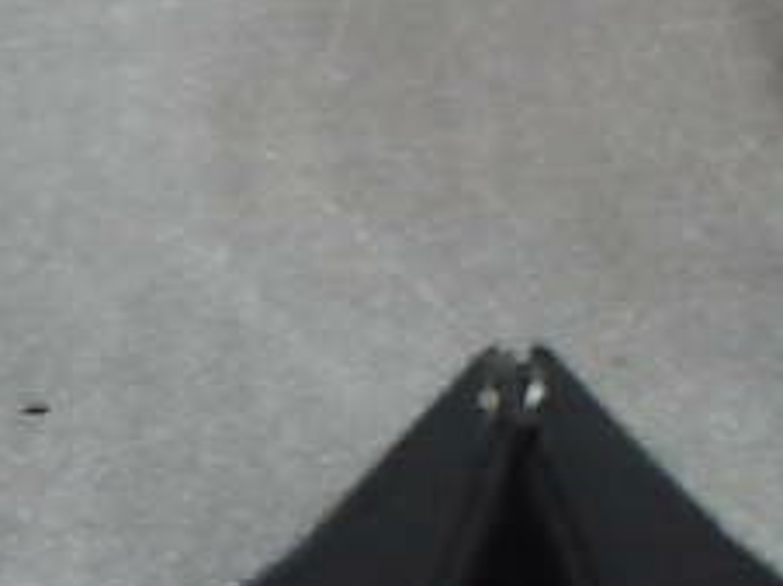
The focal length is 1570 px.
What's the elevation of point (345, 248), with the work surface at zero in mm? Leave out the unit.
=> 0
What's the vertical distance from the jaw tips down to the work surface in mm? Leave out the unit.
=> 107
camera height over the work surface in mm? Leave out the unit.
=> 203
